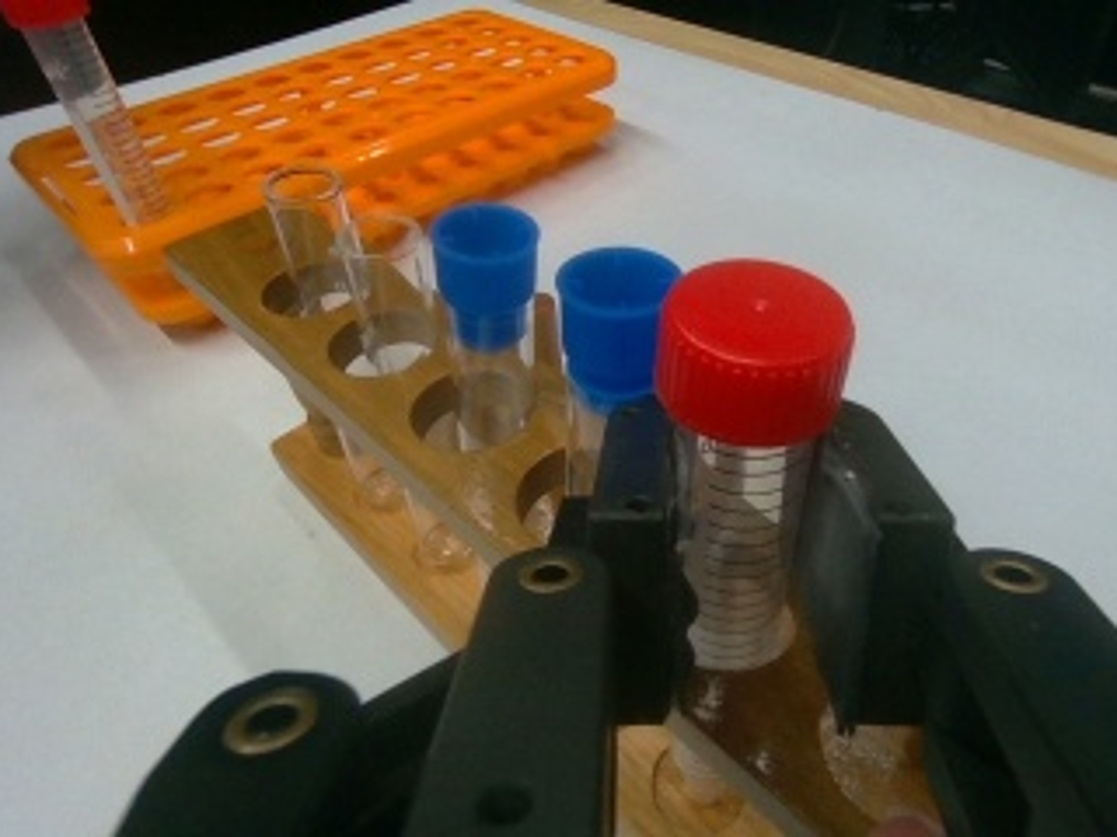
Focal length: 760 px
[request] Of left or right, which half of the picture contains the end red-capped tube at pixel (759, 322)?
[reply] right
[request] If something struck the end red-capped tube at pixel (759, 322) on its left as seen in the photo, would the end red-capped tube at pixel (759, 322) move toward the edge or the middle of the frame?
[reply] the edge
